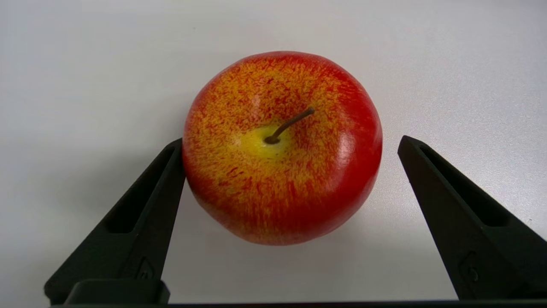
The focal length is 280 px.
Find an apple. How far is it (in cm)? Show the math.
Position in the image: (282, 139)
Edges: (183, 148), (381, 148)
Size in the image = 381 - 183 = 198 px
Actual size ~ 7.1 cm
Depth = focal length * actual size / size in the image = 280 * 7.1 / 198 = 10.0 cm
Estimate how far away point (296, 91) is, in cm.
9.6
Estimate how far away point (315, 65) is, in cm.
9.9
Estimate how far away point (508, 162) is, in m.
0.151
